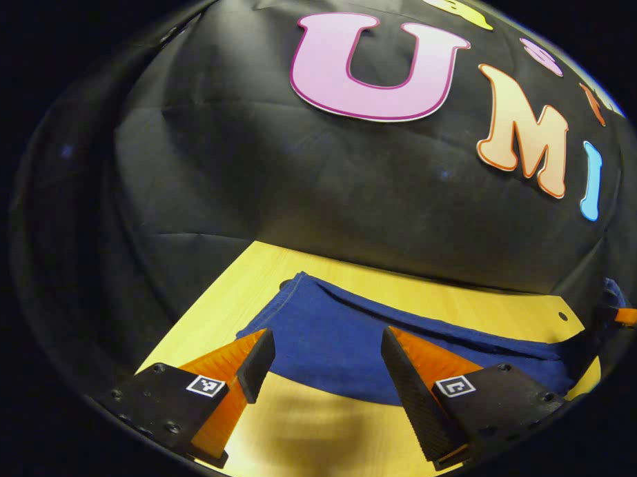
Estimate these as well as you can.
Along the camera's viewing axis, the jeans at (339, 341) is 31.3 cm out.
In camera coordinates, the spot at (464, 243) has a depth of 40.2 cm.
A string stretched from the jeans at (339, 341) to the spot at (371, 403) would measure 12.8 cm.
